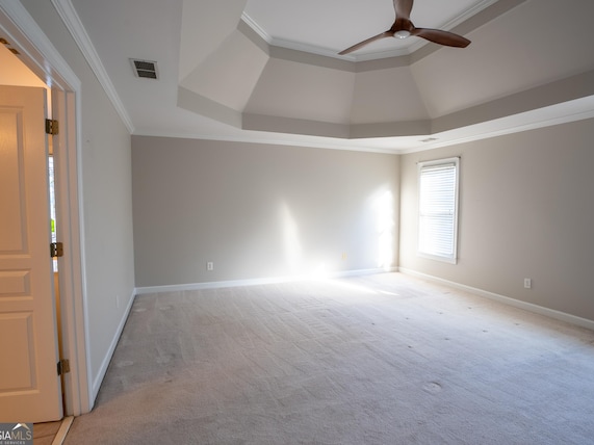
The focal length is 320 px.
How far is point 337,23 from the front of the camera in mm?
3468

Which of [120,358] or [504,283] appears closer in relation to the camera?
[120,358]

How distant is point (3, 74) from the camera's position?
2221mm

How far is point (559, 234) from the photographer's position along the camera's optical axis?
390 centimetres

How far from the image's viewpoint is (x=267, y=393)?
2.39m

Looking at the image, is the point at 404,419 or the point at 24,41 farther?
the point at 404,419

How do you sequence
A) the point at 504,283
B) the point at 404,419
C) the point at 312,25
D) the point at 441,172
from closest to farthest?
the point at 404,419 < the point at 312,25 < the point at 504,283 < the point at 441,172

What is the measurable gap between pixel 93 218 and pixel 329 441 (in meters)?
2.23

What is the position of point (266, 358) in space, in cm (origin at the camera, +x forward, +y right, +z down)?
(293, -28, 125)

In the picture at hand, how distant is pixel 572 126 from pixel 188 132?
5.00 metres

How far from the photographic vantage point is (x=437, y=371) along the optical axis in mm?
2685

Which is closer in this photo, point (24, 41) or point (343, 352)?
point (24, 41)

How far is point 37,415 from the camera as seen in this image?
2.03 meters

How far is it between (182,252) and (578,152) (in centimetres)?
538

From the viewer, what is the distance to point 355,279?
592 cm

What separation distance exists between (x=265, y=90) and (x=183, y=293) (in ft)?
10.5

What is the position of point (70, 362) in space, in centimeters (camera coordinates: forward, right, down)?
(208, -147, 91)

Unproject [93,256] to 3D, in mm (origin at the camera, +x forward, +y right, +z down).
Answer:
(2370, -1505, 251)

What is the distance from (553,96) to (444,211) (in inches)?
95.2

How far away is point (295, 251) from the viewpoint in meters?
5.70

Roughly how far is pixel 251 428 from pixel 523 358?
8.37ft

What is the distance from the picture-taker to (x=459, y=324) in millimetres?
3728

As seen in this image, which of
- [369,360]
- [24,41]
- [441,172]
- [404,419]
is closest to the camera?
[24,41]
